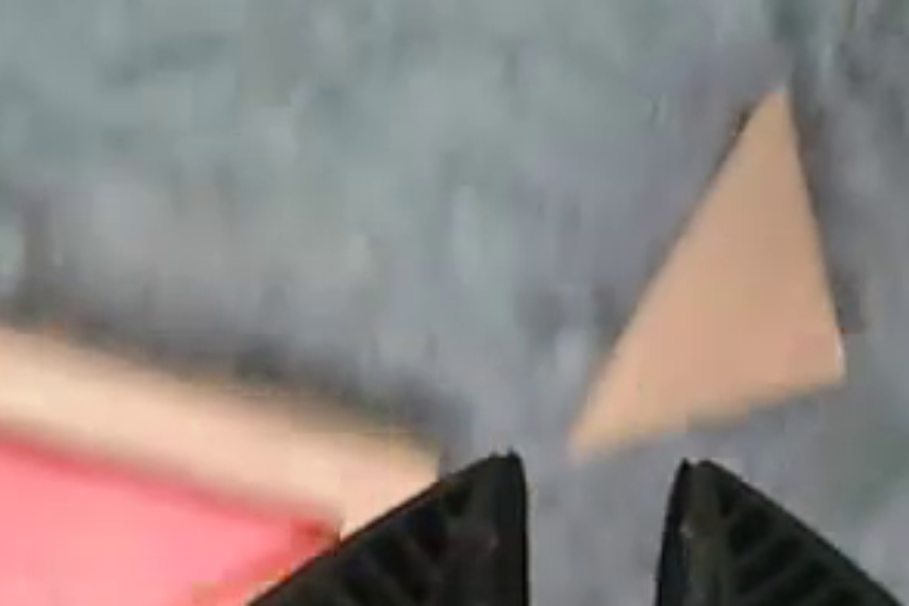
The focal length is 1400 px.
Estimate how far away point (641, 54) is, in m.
0.17
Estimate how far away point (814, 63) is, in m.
0.17
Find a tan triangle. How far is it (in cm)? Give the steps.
Location: (728, 301)
Edges: (664, 262), (843, 368)
Size in the image = √((843 − 664)² + (368 − 262)²) = 208 px
True size ≈ 2.5 cm
Distance from the camera = focal length × true size / size in the image = 1400 × 2.5 / 208 = 16.8 cm
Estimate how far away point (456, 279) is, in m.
0.17
